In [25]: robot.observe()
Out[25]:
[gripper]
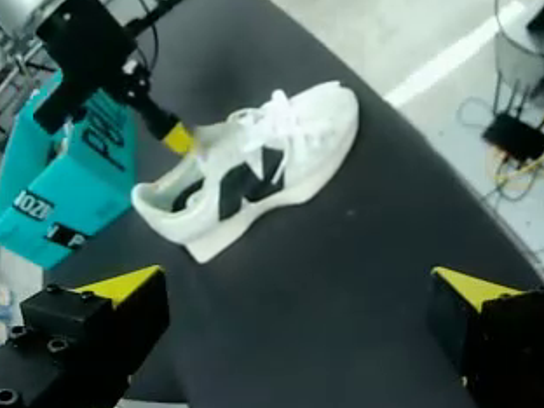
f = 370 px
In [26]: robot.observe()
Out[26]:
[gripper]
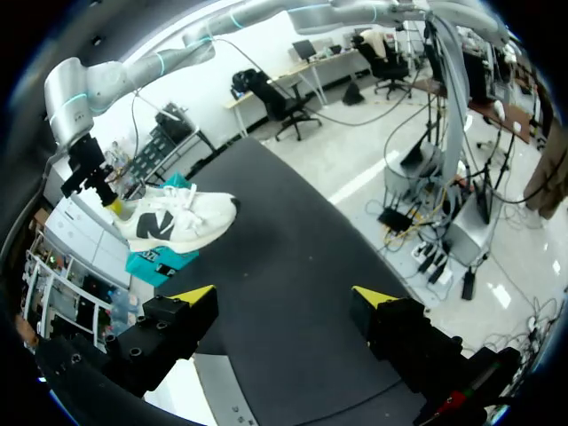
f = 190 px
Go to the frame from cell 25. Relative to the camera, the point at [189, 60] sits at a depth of 74 centimeters.
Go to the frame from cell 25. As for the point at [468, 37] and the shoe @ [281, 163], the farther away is the point at [468, 37].
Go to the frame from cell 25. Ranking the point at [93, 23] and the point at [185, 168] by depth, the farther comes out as the point at [185, 168].
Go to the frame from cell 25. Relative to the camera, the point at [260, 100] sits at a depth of 56 centimeters.
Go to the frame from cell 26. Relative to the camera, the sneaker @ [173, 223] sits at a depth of 30 centimeters.
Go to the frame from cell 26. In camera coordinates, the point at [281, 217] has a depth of 50 centimeters.
